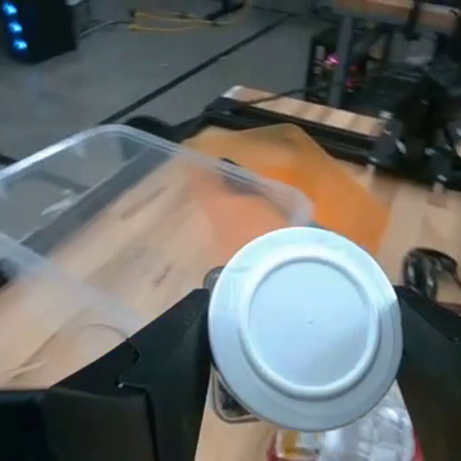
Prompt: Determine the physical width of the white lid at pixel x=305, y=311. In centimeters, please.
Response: Something like 4.3 centimeters.

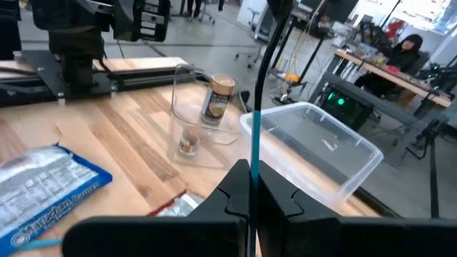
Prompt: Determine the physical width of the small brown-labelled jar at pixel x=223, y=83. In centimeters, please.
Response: Something like 5.5 centimeters.

